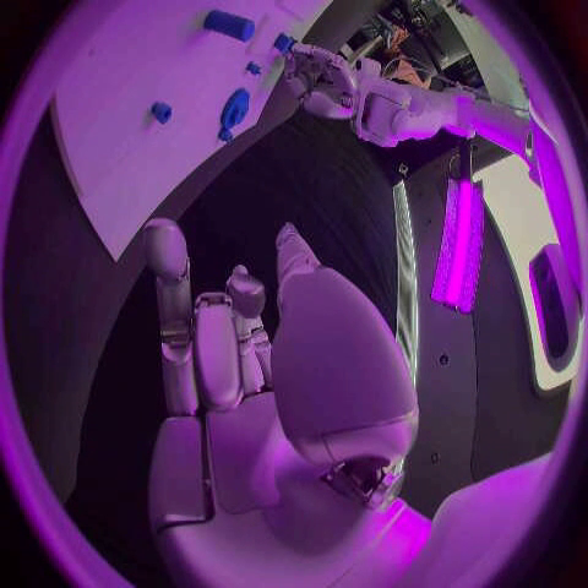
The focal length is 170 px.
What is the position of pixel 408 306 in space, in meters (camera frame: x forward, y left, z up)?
(1.513, -1.265, -0.106)

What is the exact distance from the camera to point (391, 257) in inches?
65.79

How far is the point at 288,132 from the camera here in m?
1.033

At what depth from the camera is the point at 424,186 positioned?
1.889m

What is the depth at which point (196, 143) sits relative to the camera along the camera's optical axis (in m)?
0.183

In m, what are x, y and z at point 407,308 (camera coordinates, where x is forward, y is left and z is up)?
(1.518, -1.252, -0.117)

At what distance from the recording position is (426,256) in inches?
60.36

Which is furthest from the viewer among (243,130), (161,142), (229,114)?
(243,130)

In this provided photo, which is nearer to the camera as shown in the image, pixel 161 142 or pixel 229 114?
pixel 161 142

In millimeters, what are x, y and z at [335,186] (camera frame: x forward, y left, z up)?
(1221, -367, 701)

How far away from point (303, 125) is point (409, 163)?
237.4cm

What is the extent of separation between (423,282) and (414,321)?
386mm

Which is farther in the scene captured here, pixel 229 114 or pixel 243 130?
pixel 243 130

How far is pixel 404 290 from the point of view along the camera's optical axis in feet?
5.318

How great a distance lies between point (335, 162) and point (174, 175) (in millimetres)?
1540

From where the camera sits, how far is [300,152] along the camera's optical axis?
1057 millimetres

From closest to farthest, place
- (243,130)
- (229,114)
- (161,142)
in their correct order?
(161,142) → (229,114) → (243,130)

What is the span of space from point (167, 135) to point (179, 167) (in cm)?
7.0

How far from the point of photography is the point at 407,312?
149.9cm

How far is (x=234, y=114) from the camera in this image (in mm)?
196

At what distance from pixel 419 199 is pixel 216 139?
9.368 feet

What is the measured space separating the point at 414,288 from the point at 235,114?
1.994 meters
